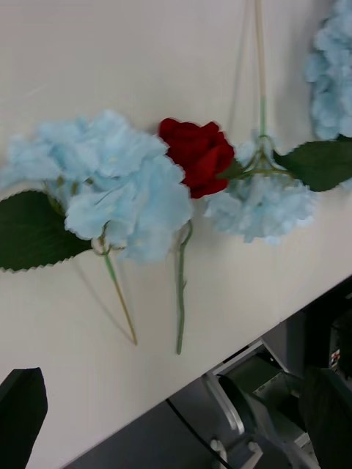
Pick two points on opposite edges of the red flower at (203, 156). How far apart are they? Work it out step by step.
Physical size: about 7.9 cm
Endpoints: (184, 122), (221, 190)
Apparent size = sqrt((221 - 184)^2 + (190 - 122)^2) = 77 px
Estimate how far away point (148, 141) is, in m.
0.203
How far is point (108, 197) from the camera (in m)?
0.182
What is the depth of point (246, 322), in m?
0.467
